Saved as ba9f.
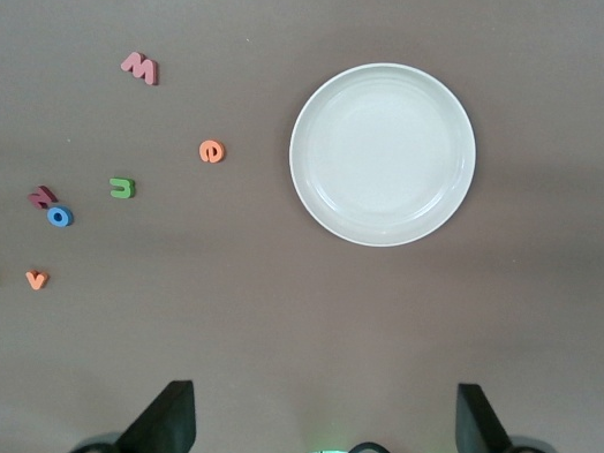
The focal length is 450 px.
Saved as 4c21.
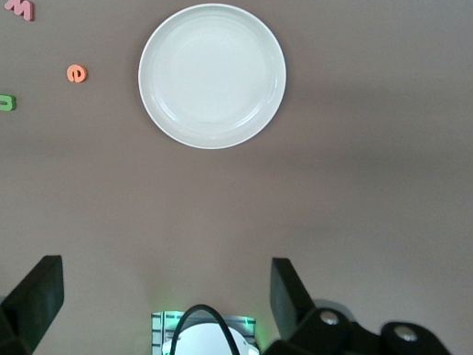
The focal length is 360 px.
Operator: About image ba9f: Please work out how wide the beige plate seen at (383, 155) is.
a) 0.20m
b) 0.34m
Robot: a) 0.20m
